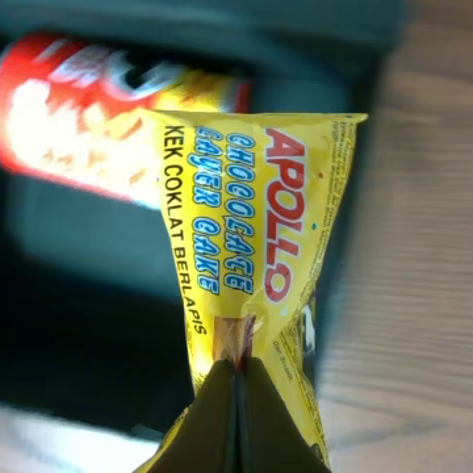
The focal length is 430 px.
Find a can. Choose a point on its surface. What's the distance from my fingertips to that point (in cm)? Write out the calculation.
Where the fingertips would meet: at (230, 391), depth: about 9.5 cm
Can: at (70, 91), depth: about 17.7 cm
Ahead = object depth - fingertip depth = 17.7 - 9.5 = 8.2 cm
Right of the fingertips: about -6.7 cm
Down from the fingertips: about -9.4 cm
Straight-line distance = sqrt(ahead^2 + right^2 + down^2) = sqrt(8.2^2 + (-6.7)^2 + (-9.4)^2) = 14.2 cm
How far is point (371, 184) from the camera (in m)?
0.237
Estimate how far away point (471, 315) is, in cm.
24.6
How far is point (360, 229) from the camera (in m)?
0.243
